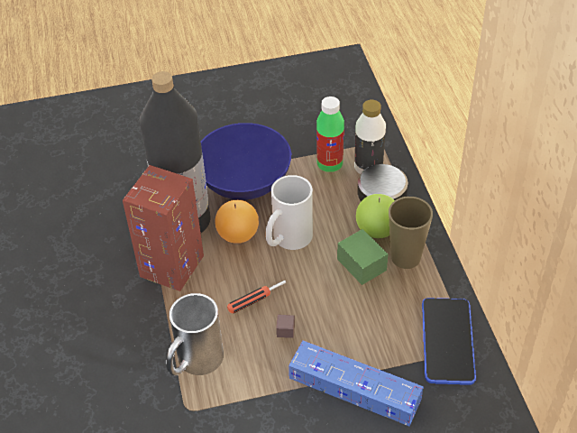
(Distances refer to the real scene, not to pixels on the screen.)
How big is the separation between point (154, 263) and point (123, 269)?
8.7 centimetres

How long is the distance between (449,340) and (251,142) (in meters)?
0.517

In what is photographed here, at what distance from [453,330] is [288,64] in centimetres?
69.6

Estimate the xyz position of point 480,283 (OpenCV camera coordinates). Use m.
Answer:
(0.466, 0.163, 2.327)

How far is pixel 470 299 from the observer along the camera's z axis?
1.501 meters

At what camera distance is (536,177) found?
186.3 cm

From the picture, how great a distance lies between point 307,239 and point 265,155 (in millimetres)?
207

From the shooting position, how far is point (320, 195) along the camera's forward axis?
1656 millimetres

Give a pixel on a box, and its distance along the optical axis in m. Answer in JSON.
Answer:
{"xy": [164, 226], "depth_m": 1.411}

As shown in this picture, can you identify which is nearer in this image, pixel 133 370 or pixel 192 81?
pixel 133 370

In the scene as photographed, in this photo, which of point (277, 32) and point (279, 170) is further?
point (277, 32)

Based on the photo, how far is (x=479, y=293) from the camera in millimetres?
2348

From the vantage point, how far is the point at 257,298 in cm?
149.7

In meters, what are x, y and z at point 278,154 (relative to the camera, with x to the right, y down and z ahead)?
(-0.018, -0.109, 1.683)

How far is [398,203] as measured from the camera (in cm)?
150.1

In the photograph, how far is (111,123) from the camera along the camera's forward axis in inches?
70.66

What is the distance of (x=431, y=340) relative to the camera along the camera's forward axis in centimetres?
144.1
